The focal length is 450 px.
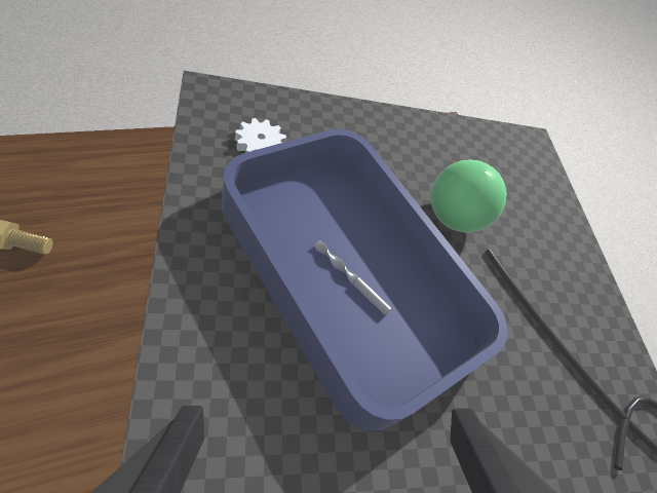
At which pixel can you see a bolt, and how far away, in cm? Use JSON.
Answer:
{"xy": [23, 238], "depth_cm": 30.9}

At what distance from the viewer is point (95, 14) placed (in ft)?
5.763

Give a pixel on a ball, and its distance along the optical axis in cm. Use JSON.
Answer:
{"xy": [468, 196], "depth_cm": 38.2}

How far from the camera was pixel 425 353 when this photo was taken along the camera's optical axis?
0.351 m

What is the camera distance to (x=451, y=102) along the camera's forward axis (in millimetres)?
2040

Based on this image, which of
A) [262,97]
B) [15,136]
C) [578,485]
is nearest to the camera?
[578,485]

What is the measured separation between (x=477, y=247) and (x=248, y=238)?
0.222 meters

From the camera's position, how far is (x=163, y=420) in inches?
11.15

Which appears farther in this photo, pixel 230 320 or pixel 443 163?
pixel 443 163

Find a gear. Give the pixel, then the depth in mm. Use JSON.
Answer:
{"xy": [258, 136], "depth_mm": 424}

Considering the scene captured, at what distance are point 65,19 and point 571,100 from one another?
2348mm

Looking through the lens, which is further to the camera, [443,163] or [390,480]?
[443,163]

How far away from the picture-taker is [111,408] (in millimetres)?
280

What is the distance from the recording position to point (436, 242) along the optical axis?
37.2cm

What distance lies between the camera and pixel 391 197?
1.317ft

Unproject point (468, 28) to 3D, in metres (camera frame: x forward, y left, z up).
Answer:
(2.449, -0.769, 1.198)

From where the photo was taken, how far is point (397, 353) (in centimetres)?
34.5

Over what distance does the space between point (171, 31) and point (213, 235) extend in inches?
70.03

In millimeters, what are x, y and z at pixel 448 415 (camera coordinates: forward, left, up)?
(332, -89, -126)

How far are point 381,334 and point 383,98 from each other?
1.745 meters

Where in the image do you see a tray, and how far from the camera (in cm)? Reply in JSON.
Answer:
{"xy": [373, 247], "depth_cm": 39.4}
